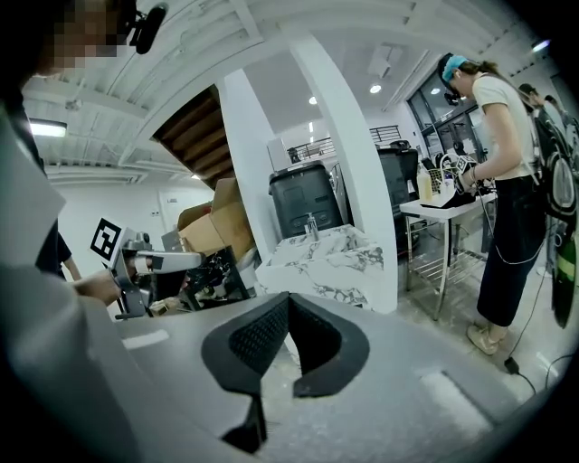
- Which of the spot at (206, 297) and the spot at (270, 109) is at the front, depth-wise?
- The spot at (206, 297).
- The spot at (346, 262) nearer to the lens than the spot at (251, 313)?
- No.
- distance from camera to the spot at (174, 310)?
- 102.9 centimeters.
